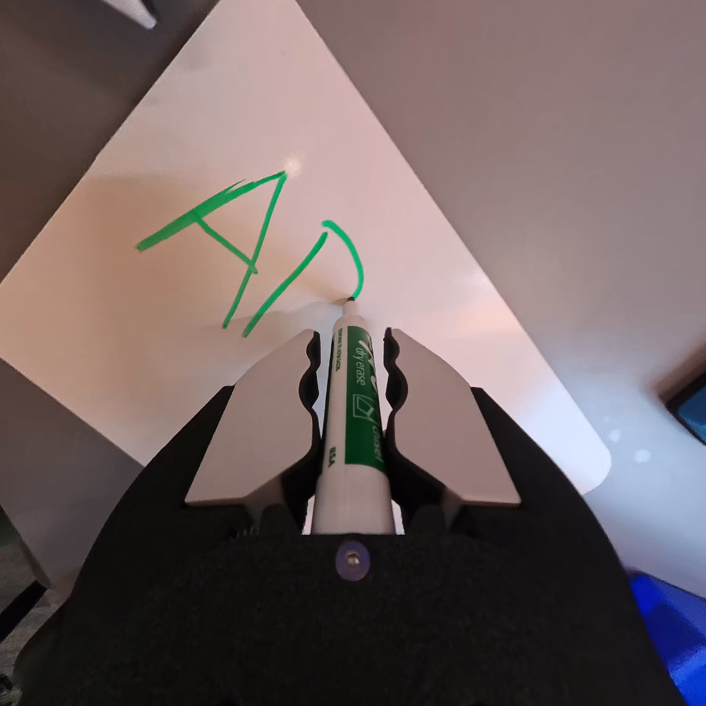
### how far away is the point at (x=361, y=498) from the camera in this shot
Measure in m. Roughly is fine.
Somewhere near 0.06 m.

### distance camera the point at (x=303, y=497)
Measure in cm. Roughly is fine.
Close to 7 cm.

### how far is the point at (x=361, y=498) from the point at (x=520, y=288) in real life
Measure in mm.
approx 145 mm

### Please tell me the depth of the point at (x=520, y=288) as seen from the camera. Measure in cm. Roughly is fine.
It's about 16 cm away.

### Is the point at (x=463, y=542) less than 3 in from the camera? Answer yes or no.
yes

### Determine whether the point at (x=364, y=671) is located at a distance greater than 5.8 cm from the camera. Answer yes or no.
no

